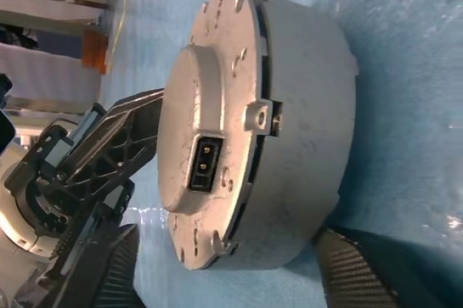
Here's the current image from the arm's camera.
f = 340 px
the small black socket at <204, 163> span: 17 millimeters
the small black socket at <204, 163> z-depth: 97 millimeters
